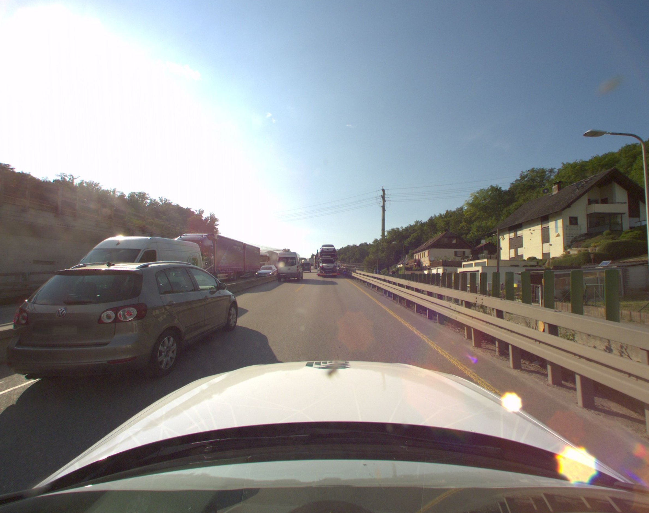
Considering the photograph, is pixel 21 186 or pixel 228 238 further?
pixel 228 238

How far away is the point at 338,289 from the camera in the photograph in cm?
1587

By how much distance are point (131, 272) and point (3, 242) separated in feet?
56.5

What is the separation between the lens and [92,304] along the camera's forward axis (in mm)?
2701

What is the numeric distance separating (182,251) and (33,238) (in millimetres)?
11143

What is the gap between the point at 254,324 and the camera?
22.4 feet

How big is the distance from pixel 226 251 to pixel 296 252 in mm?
6241

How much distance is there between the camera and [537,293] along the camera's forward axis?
1812cm

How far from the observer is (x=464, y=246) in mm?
57467

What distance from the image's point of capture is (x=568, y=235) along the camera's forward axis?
103 feet

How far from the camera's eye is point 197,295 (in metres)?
4.70

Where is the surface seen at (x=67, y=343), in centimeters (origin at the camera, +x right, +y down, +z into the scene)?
(-243, 81, 250)

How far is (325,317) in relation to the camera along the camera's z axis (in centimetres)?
748

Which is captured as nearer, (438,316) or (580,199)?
(438,316)

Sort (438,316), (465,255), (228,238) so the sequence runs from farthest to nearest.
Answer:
(465,255), (228,238), (438,316)

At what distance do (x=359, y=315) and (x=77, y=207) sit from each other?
18923 mm

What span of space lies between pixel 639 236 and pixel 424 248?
3494 cm

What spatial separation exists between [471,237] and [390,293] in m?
70.0

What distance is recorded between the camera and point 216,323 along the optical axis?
5.37m

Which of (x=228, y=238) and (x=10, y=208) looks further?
(x=228, y=238)

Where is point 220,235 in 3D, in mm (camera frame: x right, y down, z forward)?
(-8716, -1726, 22154)

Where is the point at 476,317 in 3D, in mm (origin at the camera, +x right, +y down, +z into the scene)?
(2655, 1058, 4658)

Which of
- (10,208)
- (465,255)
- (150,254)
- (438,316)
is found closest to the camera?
(438,316)
